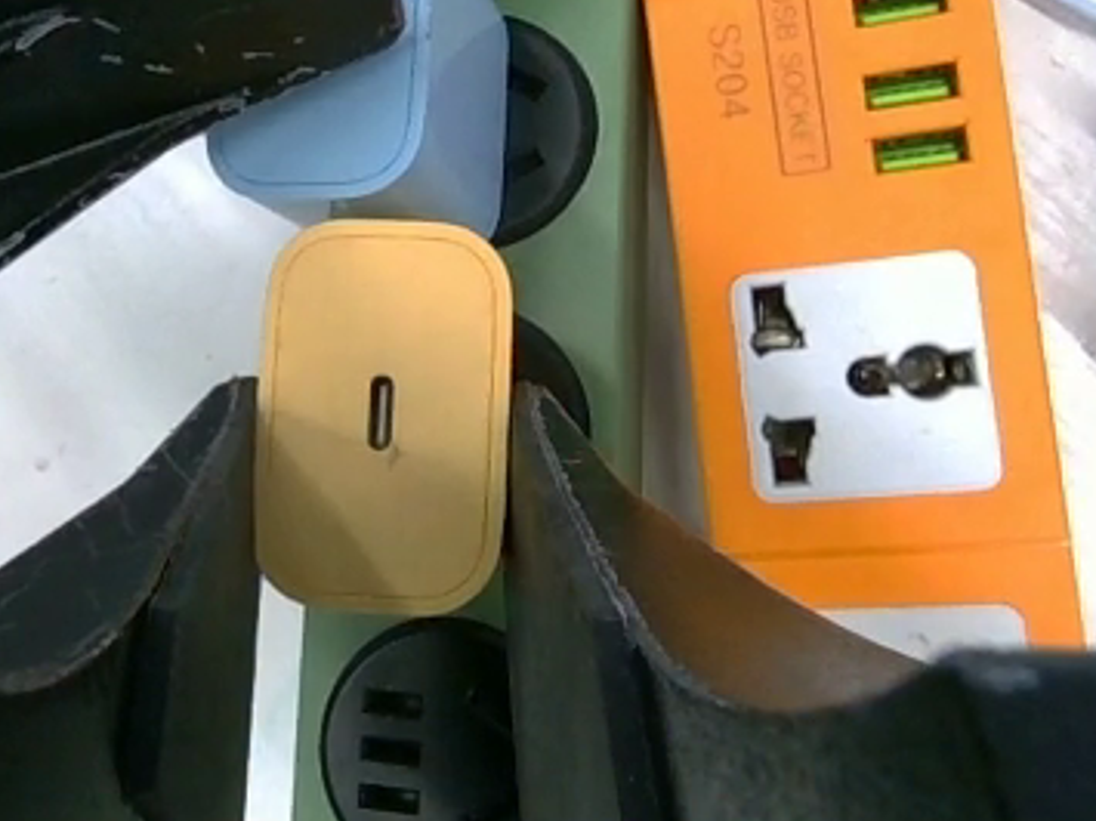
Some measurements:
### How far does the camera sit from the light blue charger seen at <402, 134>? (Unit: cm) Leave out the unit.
13.8

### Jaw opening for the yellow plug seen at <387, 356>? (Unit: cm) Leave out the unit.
2.7

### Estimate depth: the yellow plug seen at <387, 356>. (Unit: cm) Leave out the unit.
13.5

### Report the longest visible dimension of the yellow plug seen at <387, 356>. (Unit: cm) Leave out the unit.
4.2

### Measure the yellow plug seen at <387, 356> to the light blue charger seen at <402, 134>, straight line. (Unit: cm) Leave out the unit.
2.5

